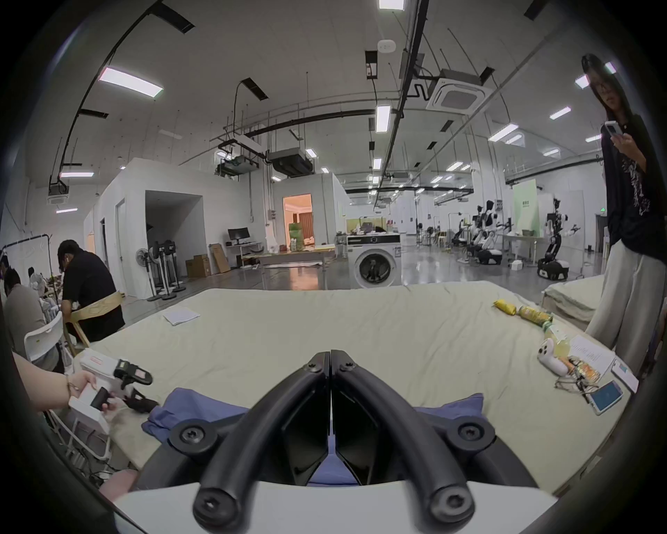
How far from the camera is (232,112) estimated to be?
15.335 ft

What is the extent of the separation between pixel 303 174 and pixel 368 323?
23.219 feet

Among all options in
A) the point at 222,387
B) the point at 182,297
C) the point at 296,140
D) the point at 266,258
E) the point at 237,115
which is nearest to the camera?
the point at 222,387

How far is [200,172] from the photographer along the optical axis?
4.439 meters

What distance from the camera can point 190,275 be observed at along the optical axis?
4881 millimetres

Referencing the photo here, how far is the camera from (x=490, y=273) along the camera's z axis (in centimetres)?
320.4

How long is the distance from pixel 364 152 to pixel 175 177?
25.134 feet

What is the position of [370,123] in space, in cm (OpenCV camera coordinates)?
(147.4, -578.3, 650.1)

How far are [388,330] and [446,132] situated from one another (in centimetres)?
965.9

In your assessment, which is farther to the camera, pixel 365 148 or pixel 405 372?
pixel 365 148

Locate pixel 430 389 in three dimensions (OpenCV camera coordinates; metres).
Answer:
(0.218, 0.274, 0.353)

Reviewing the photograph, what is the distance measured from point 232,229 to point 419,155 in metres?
8.877

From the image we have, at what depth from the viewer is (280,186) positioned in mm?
7002

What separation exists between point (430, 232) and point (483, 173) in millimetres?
3240

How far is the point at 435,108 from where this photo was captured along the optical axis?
2.677 m

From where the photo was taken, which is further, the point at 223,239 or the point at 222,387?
the point at 223,239

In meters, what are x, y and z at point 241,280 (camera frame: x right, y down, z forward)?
(-2.195, 0.307, 4.350)

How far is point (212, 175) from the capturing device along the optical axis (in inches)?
193.38

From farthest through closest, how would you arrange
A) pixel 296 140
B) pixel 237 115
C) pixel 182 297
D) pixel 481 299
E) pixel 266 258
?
pixel 296 140, pixel 237 115, pixel 182 297, pixel 266 258, pixel 481 299

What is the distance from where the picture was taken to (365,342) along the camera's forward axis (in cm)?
58.7

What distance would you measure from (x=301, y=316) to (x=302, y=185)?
6961mm

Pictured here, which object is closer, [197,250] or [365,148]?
[197,250]

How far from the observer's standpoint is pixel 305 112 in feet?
17.548
